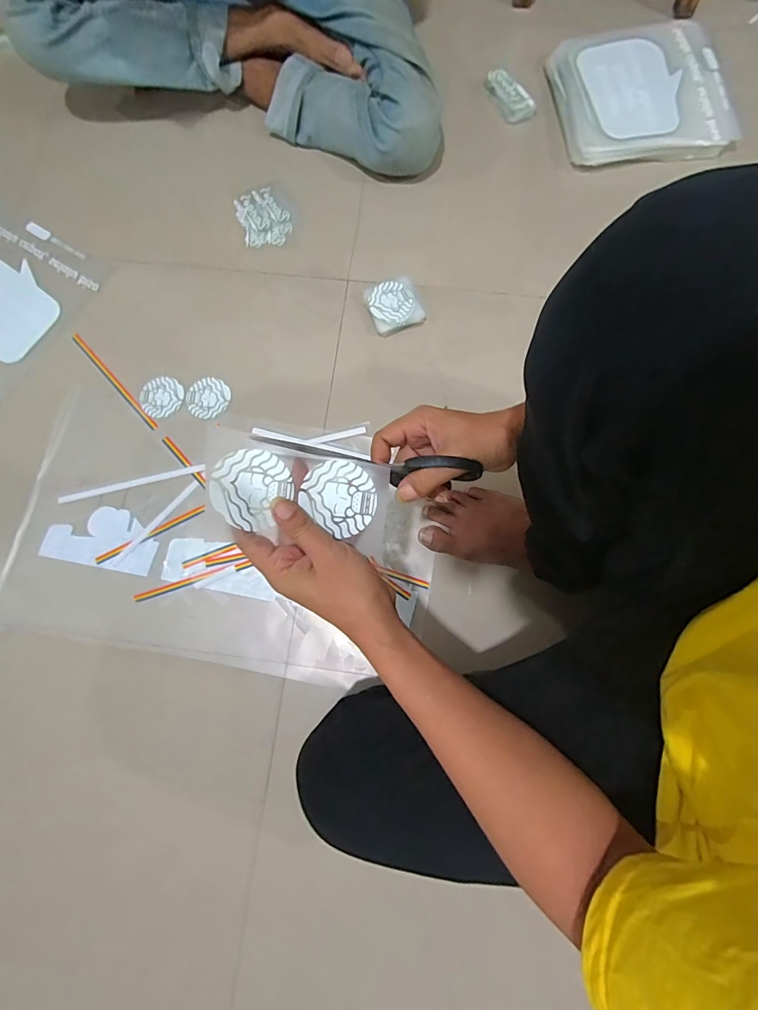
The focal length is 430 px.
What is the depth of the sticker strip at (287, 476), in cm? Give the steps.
Edge pixels: (206, 469), (386, 511)
True size ≈ 15.8 cm
Apparent size = √((386 − 206)² + (511 − 469)²) = 185 px
Distance = focal length × true size ÷ apparent size = 430 × 15.8 ÷ 185 = 36.7 cm
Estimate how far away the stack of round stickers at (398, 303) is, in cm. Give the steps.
Edge pixels: (383, 281), (404, 330)
True size ≈ 8.3 cm
Apparent size = √((404 − 383)² + (330 − 281)²) = 53 px
Distance = focal length × true size ÷ apparent size = 430 × 8.3 ÷ 53 = 67.3 cm
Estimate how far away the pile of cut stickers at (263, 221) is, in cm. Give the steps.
Edge pixels: (261, 187), (261, 248)
True size ≈ 10.4 cm
Apparent size = 248 − 187 = 61 px
Distance = focal length × true size ÷ apparent size = 430 × 10.4 ÷ 61 = 73.3 cm
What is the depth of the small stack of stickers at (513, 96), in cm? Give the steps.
Edge pixels: (493, 69), (525, 121)
True size ≈ 10.8 cm
Apparent size = √((525 − 493)² + (121 − 69)²) = 61 px
Distance = focal length × true size ÷ apparent size = 430 × 10.8 ÷ 61 = 76.1 cm
